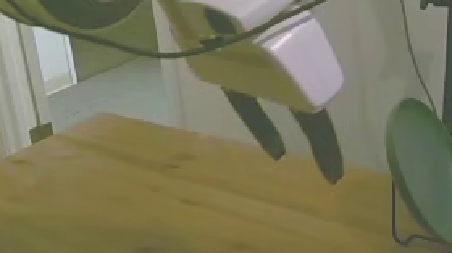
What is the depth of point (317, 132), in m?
0.536
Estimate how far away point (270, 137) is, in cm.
63.3
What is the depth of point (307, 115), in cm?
52.5
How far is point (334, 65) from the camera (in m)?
0.484
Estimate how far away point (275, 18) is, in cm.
47.9
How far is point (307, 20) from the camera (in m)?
0.477
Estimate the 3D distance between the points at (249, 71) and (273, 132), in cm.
12.2
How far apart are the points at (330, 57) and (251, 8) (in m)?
0.073
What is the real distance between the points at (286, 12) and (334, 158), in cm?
15.5
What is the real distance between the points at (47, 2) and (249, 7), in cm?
14.3
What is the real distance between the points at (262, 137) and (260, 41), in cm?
18.6
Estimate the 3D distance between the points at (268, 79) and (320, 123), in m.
0.063
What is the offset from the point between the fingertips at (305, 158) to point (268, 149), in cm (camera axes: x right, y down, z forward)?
-3.2, -0.4, 2.8
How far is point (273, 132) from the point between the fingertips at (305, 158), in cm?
4.5
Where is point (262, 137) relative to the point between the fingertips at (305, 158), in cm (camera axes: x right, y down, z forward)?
-3.9, -1.6, 2.3
